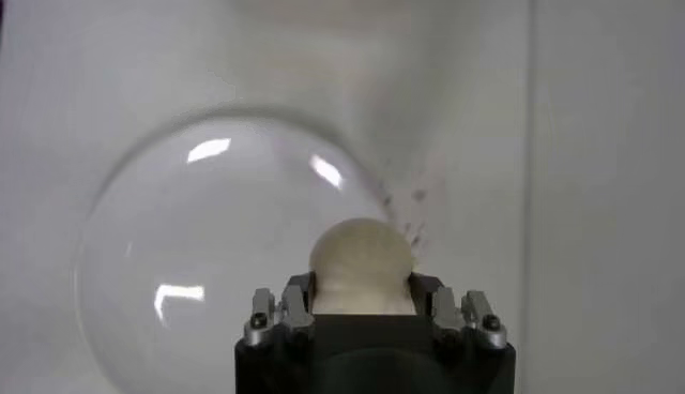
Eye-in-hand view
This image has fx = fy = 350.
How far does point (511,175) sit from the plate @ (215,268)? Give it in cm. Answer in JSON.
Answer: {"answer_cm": 37.8}
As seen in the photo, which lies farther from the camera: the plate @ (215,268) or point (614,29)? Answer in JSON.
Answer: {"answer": "point (614,29)"}
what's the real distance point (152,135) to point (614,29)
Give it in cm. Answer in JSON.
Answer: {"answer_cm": 56.3}
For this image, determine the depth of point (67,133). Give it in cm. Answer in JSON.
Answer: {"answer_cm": 34.8}
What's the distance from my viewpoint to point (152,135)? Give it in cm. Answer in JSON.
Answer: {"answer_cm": 36.5}
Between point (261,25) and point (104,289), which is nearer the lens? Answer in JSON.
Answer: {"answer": "point (104,289)"}
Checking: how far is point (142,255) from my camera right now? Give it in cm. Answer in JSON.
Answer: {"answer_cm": 35.2}
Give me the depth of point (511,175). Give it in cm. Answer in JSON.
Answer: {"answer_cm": 45.5}
